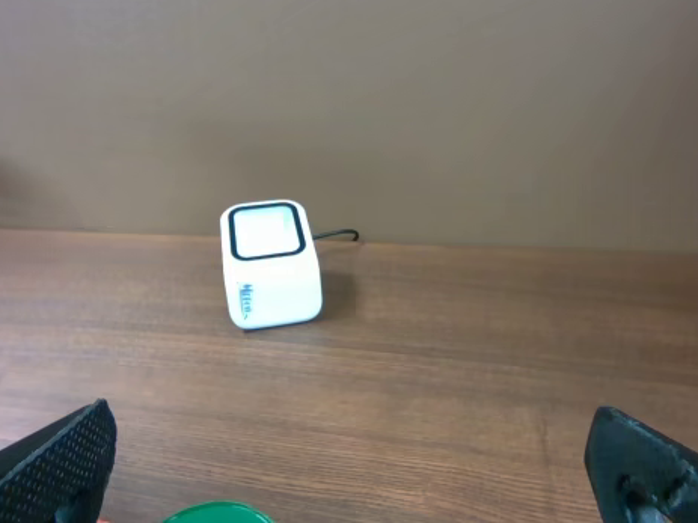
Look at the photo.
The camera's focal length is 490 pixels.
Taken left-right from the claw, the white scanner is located 0.08 m left.
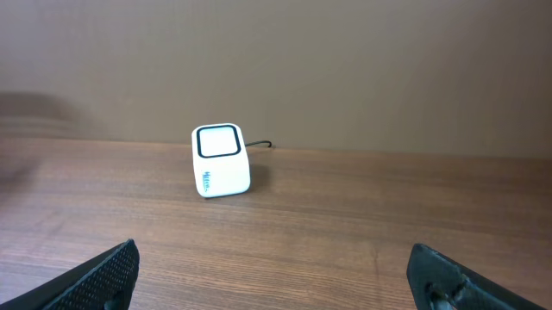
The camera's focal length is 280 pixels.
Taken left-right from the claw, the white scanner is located 0.09 m left.
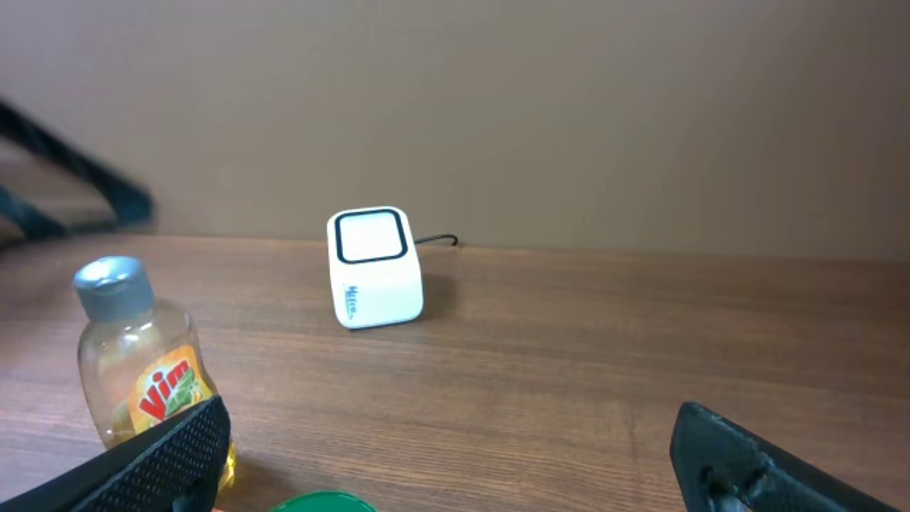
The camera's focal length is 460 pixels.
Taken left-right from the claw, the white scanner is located 0.08 m left.
